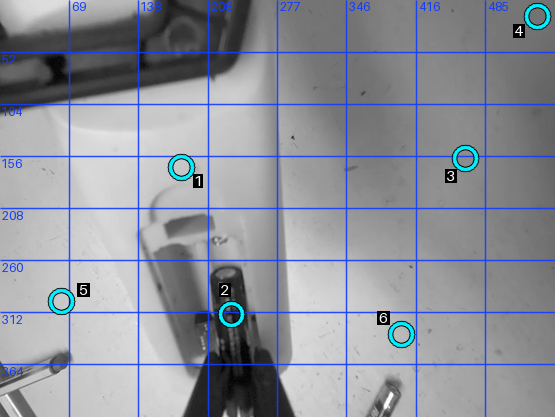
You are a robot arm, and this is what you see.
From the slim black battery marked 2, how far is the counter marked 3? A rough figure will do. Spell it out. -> seventeen centimetres
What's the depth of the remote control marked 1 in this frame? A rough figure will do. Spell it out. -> six centimetres
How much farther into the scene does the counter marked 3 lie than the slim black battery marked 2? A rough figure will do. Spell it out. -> eleven centimetres
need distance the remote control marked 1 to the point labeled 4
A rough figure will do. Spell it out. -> twenty-three centimetres
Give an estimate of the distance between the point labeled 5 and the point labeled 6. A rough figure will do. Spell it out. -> twenty-three centimetres
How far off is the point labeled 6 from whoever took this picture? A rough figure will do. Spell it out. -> twenty-one centimetres
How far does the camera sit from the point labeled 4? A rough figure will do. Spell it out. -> nineteen centimetres
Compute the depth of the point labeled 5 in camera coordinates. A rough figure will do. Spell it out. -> twenty-one centimetres
